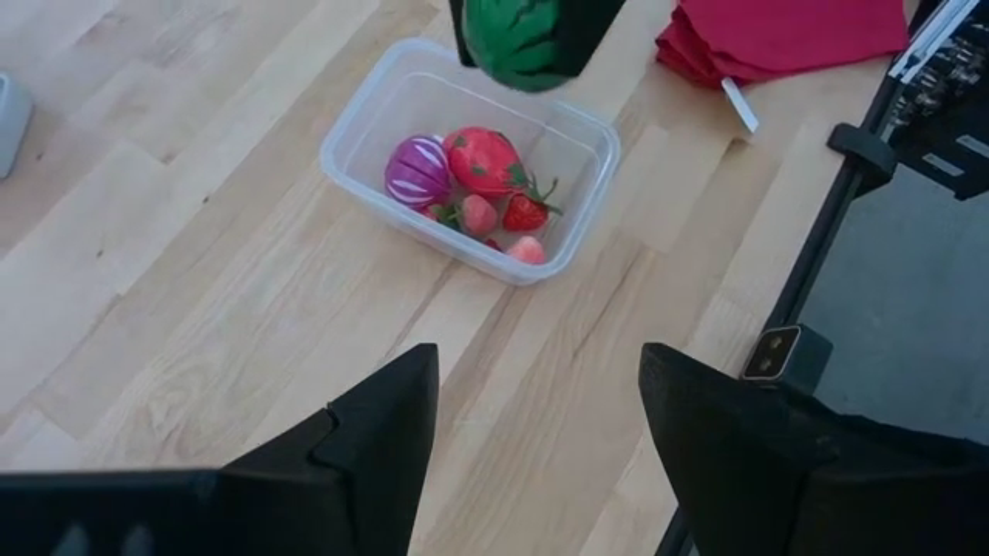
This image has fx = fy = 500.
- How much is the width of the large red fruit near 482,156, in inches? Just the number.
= 1.8
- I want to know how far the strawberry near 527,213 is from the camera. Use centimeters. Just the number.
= 36.8
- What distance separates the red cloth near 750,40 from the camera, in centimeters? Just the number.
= 42.6
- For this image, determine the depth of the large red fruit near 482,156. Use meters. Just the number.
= 0.356
